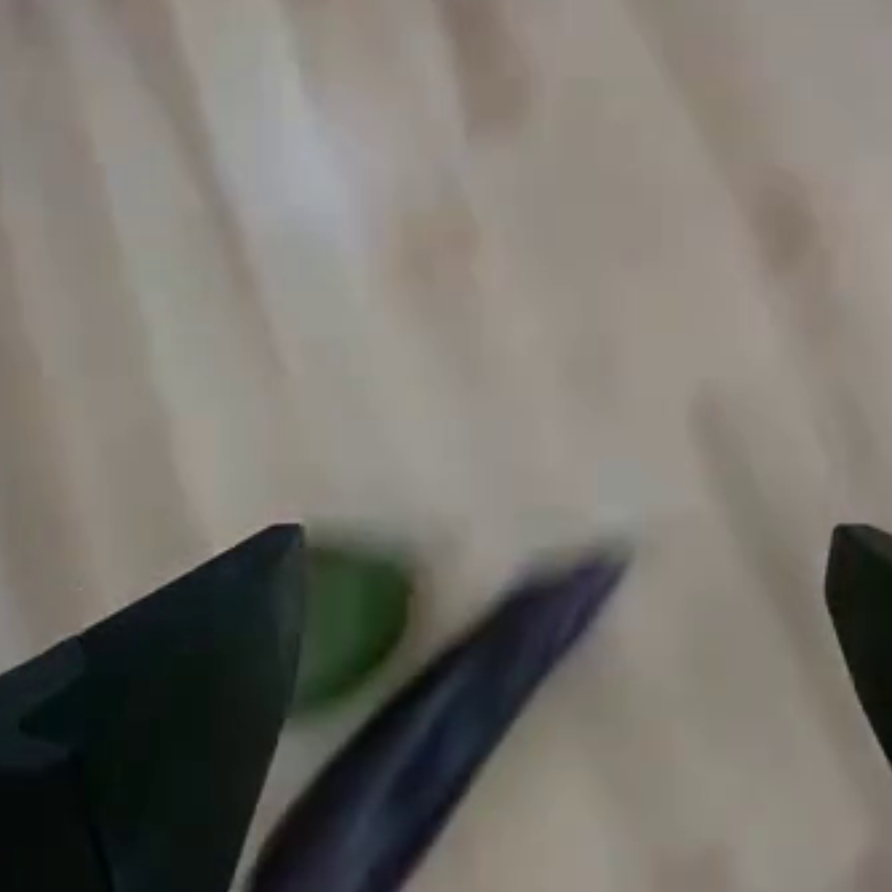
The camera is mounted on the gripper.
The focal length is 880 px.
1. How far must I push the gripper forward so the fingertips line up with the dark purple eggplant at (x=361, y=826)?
9.7 centimetres
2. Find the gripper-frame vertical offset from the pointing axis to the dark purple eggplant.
14.0 centimetres down
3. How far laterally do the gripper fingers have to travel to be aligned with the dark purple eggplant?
5.3 centimetres left
